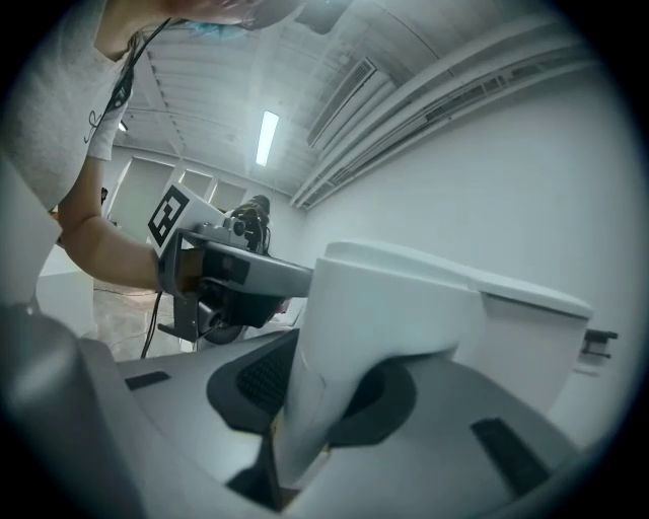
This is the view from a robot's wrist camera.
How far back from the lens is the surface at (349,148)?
About 1556 millimetres.
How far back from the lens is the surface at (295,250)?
About 3519 millimetres.
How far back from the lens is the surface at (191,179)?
About 2448 millimetres.
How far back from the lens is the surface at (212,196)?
About 2746 millimetres.
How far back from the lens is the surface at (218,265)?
About 116 millimetres.
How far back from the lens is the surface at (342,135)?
About 1430 millimetres.
